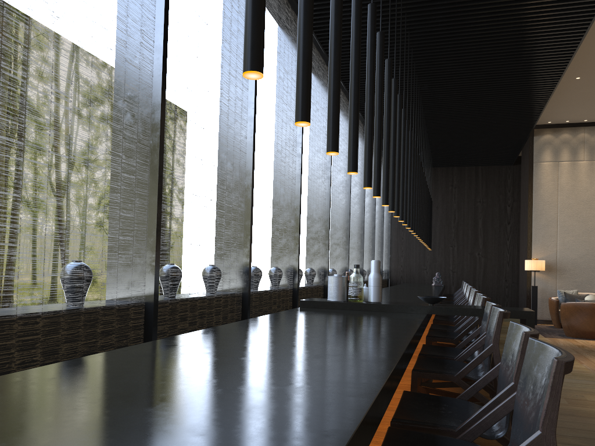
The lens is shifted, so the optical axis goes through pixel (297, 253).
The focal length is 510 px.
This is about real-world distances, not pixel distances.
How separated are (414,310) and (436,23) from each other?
12.7 ft

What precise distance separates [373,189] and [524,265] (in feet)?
25.9

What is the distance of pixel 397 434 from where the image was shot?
5.67 ft

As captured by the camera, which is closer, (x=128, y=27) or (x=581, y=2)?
(x=128, y=27)

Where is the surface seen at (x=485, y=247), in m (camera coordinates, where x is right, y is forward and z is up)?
(5.08, 13.89, 0.17)

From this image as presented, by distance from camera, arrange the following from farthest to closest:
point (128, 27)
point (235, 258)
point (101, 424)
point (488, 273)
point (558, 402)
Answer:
1. point (488, 273)
2. point (235, 258)
3. point (128, 27)
4. point (558, 402)
5. point (101, 424)

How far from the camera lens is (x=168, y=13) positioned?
319 cm

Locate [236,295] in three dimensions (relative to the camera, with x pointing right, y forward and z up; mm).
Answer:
(-528, 4427, -360)

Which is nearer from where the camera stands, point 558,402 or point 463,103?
point 558,402

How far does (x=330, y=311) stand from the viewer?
3.91 meters

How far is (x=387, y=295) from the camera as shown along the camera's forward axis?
657cm

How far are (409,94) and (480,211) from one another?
21.2 ft

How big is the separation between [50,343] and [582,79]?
347 inches

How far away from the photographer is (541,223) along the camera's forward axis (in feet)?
35.3

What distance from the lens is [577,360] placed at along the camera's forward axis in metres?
6.21

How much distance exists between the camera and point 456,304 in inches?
328

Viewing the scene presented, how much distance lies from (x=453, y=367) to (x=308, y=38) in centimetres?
209

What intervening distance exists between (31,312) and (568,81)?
8796mm

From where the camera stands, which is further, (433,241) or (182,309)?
(433,241)

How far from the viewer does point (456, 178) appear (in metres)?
14.2

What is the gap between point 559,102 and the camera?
940 centimetres

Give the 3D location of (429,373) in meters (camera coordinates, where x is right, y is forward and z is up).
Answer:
(0.72, 2.82, -0.66)

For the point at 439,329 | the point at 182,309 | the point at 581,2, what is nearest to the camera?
the point at 182,309
